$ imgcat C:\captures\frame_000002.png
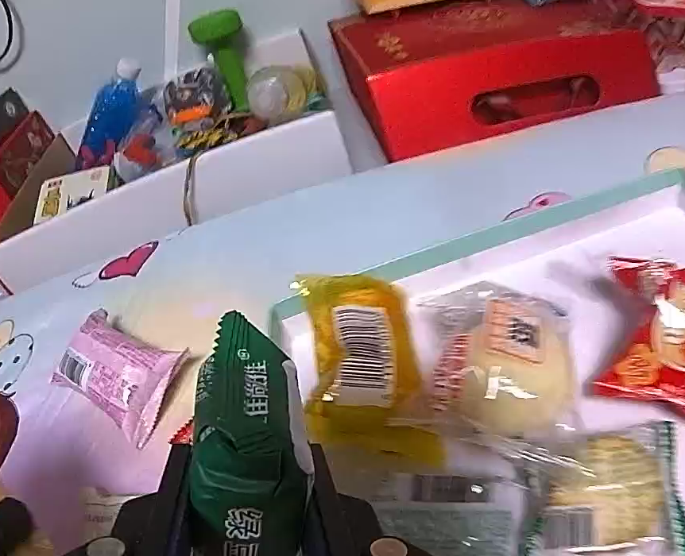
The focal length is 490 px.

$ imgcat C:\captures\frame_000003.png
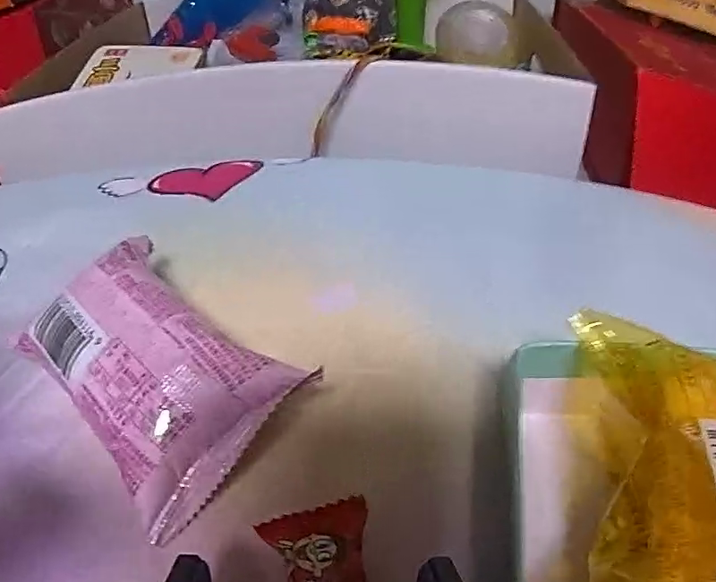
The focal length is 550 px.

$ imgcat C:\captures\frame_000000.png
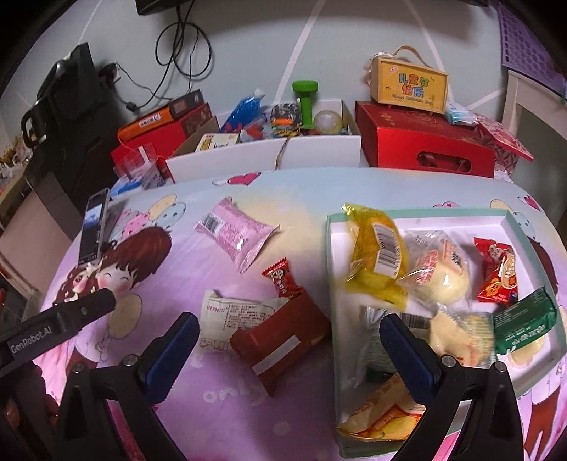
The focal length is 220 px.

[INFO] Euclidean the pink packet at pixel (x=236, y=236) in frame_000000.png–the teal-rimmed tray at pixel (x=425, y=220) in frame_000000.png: 22.4 centimetres
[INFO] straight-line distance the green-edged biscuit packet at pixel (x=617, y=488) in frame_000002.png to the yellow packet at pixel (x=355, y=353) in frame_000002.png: 12.4 centimetres
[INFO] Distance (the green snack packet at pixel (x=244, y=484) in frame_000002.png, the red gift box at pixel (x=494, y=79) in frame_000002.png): 44.6 centimetres
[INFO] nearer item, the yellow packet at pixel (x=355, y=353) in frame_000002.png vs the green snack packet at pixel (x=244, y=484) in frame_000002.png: the green snack packet
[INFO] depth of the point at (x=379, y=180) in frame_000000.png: 30.9 centimetres
